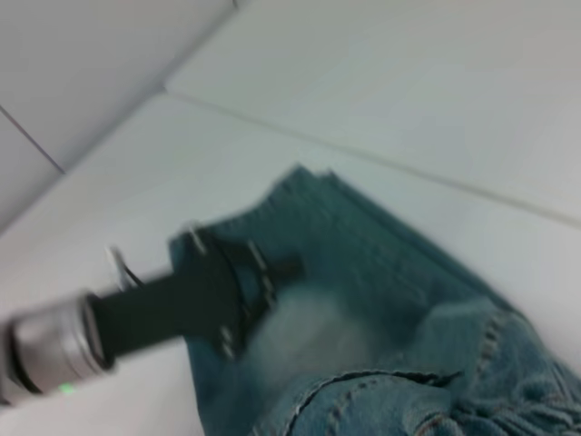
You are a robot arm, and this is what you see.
The distance separating the denim seen at (381, 301) and point (434, 65) is roughly 12.3 inches.
The distance separating point (67, 163) and point (556, 317) is roughly 26.7 inches.
The distance separating point (302, 355) and point (192, 305) is roughly 5.3 inches.
The distance separating point (509, 251) and point (284, 306) is roughly 7.8 inches.
The denim seen at (381, 301) is at a depth of 18.3 inches.
Relative to the camera, point (434, 65) is deeper than point (509, 251) by 7.5 inches.
Of point (302, 355) and point (556, 317), the one farther from the camera is point (302, 355).
In camera coordinates, point (67, 163) has a depth of 31.8 inches.
